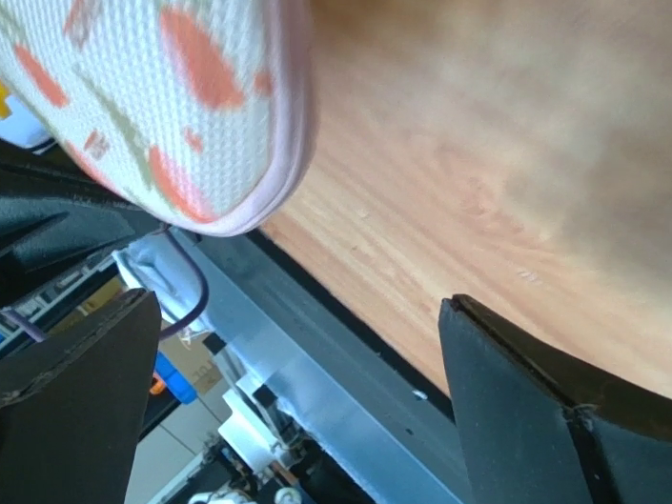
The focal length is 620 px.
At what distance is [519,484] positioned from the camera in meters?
0.096

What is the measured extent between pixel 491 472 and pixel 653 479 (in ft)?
0.174

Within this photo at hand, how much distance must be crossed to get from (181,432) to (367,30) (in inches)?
176.15

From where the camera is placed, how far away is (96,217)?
22.8 cm

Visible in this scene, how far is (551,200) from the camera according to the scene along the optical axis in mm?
146

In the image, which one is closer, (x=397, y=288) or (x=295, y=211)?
(x=397, y=288)

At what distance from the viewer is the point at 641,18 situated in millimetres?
98

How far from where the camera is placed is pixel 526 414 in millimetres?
93

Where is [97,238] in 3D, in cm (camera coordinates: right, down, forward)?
(-9.4, -0.5, 23.6)

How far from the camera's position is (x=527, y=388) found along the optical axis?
0.092 metres

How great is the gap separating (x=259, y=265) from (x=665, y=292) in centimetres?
29.9

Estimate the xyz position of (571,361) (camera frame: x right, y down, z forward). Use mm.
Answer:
(37, 17, 99)

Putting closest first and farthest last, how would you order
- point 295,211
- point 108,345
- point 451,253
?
1. point 108,345
2. point 451,253
3. point 295,211

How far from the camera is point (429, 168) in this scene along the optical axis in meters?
0.175

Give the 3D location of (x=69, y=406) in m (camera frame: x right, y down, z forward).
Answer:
(-0.041, 0.024, 0.092)

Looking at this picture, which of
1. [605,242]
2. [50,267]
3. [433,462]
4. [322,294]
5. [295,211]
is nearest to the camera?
[605,242]

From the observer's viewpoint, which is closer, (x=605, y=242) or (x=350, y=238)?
(x=605, y=242)

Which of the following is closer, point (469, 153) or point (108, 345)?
point (108, 345)

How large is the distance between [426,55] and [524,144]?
0.099 ft

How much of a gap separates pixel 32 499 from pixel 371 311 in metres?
0.233

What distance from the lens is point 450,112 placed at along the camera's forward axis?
0.494 ft

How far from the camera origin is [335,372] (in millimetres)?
452

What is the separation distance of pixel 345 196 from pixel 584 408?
16.2 centimetres
